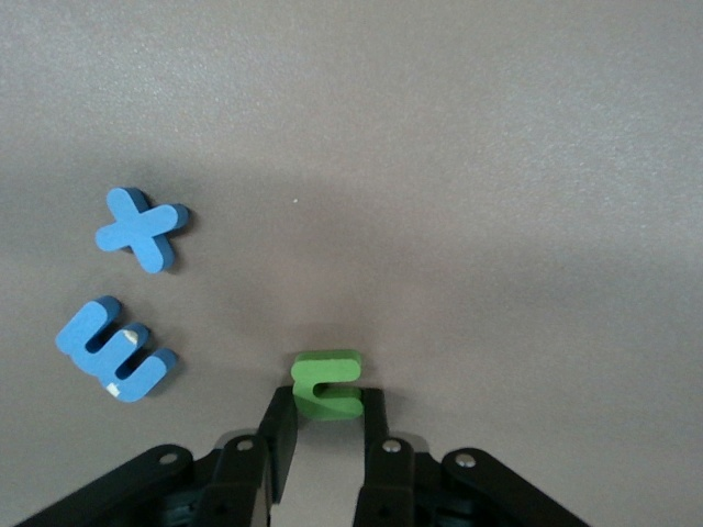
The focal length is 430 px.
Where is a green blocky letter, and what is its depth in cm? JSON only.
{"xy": [321, 401], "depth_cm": 15.0}
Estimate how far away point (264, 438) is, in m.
0.122
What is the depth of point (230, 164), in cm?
14.1
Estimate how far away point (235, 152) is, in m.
0.140
